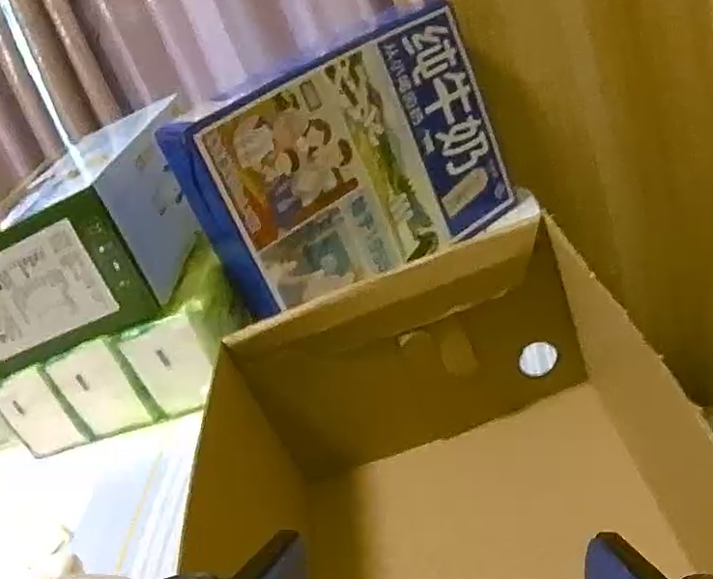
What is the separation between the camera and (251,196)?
580 millimetres

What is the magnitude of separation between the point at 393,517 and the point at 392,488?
0.079ft

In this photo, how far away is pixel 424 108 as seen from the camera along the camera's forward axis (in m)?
0.651

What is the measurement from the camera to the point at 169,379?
62.4cm

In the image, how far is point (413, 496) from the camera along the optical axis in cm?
44.7

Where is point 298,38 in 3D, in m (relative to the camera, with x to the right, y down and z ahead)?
(-0.135, -0.547, 1.515)

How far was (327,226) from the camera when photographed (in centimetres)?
62.4

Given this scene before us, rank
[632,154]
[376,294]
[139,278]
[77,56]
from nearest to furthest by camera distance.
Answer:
[376,294] → [139,278] → [632,154] → [77,56]

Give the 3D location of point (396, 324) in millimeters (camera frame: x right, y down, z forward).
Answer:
(24, 21, 438)

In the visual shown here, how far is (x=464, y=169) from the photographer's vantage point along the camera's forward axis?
689mm

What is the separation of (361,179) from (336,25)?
38.22 inches

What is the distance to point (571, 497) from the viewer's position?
396 millimetres

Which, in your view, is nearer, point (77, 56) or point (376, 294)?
point (376, 294)

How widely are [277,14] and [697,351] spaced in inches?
43.16

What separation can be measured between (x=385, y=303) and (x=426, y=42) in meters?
0.314

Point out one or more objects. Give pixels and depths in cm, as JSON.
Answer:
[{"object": "cardboard box", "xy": [652, 362], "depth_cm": 27.8}]

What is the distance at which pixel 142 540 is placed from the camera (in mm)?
517

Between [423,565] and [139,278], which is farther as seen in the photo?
[139,278]
